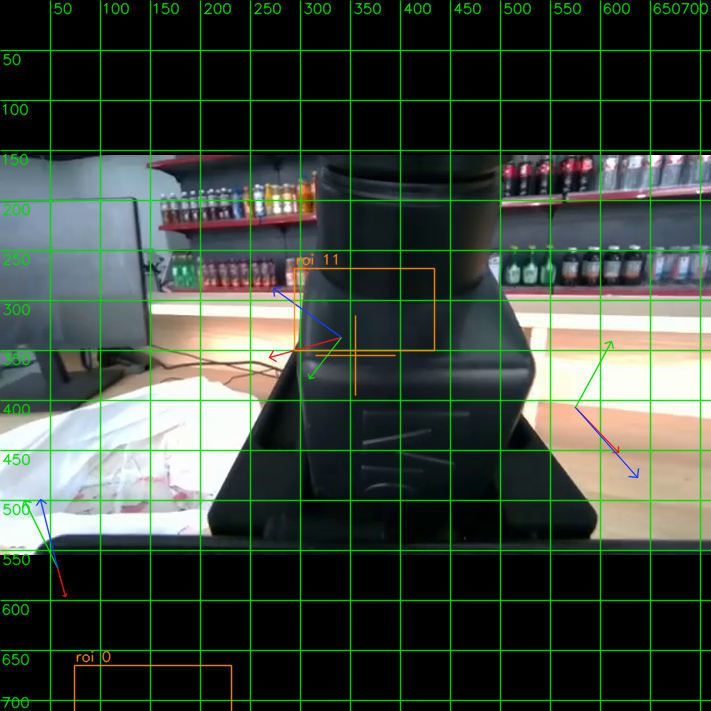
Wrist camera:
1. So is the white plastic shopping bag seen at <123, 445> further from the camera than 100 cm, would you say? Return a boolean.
false
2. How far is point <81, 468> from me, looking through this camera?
48.0 cm
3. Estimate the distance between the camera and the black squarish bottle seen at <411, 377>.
5.6 cm
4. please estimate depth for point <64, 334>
71.3 cm
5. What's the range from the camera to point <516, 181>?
182.0 cm
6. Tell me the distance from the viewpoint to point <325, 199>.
6.1 cm
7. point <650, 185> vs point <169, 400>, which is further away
point <650, 185>
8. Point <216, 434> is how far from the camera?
45.6 cm
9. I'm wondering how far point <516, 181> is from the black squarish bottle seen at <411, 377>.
213.4 cm
